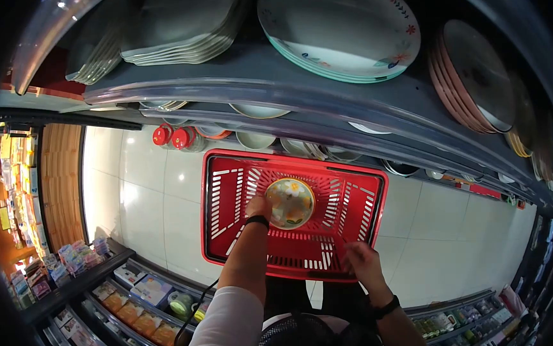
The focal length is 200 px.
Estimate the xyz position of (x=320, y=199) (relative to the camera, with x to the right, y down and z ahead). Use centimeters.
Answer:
(16.6, 10.2, 73.0)

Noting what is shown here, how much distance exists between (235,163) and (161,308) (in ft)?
4.546

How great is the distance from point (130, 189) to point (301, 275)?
1.715 meters

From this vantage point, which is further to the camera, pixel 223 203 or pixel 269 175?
pixel 269 175

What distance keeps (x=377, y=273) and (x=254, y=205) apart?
380 mm

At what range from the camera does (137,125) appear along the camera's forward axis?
137.5cm

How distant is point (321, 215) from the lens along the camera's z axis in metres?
0.740

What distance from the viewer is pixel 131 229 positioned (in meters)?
1.470

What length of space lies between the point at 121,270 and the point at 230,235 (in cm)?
148.5

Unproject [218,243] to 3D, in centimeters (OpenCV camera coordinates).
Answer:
(-17.9, 21.6, 55.9)

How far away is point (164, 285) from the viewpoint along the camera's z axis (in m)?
1.226

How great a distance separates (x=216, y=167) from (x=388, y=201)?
129.8 cm

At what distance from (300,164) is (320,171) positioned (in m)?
0.259

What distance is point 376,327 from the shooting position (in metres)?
0.304

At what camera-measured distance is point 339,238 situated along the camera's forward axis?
2.232 ft

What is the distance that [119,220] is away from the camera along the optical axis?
4.987ft

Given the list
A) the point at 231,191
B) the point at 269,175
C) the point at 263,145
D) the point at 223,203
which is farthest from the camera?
the point at 263,145

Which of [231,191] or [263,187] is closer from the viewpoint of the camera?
[231,191]

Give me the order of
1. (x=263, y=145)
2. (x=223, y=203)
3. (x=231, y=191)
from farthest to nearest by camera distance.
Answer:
(x=263, y=145)
(x=231, y=191)
(x=223, y=203)

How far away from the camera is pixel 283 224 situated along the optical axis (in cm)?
68.2

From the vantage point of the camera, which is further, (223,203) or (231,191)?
(231,191)

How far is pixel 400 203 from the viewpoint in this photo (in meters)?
1.232

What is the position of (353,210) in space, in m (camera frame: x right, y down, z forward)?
(0.244, 0.119, 0.587)
